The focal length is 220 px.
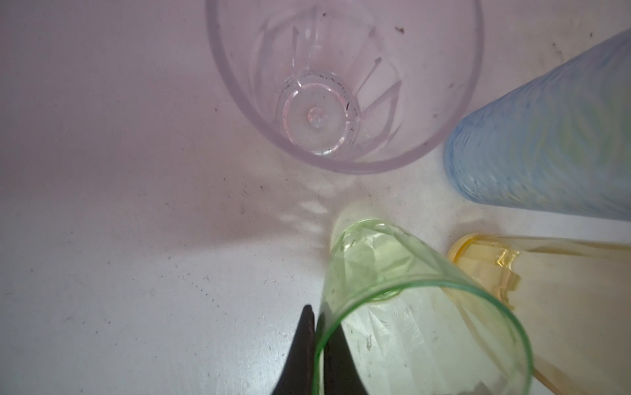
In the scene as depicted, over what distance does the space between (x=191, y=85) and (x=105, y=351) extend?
6.33 inches

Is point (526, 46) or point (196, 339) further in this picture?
point (526, 46)

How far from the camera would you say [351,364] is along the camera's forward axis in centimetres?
6.4

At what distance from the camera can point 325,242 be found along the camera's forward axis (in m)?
0.154

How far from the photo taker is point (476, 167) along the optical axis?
5.57 inches

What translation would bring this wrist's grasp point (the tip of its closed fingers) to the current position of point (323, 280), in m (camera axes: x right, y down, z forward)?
(0.005, 0.006, 0.059)

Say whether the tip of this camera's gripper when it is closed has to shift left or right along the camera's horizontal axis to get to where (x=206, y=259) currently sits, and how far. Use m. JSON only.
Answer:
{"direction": "left", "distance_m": 0.071}

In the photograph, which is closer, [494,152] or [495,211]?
[494,152]

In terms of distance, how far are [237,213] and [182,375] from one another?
10.1cm

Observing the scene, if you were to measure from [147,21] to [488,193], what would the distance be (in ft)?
0.785

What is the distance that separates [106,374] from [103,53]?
18.1 centimetres

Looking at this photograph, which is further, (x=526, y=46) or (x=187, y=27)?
(x=526, y=46)

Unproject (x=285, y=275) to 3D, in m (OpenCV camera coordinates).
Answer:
(-0.022, 0.052, 0.149)

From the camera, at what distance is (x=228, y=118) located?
5.69 inches

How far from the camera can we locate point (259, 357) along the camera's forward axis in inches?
5.77

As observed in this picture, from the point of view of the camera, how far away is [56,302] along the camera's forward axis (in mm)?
130

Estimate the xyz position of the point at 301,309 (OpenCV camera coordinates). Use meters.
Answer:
(-0.011, 0.074, 0.151)

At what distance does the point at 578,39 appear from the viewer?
0.611 feet

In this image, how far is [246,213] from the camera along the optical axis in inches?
5.74

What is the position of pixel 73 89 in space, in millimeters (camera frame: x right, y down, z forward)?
(-145, -57, 132)

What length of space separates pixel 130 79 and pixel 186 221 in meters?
0.088

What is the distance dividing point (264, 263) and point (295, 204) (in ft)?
0.139

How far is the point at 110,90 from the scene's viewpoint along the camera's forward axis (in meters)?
0.134

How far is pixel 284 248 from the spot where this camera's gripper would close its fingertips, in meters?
0.062

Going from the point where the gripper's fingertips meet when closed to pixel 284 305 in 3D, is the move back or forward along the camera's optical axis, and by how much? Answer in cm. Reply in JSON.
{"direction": "forward", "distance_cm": 5.5}
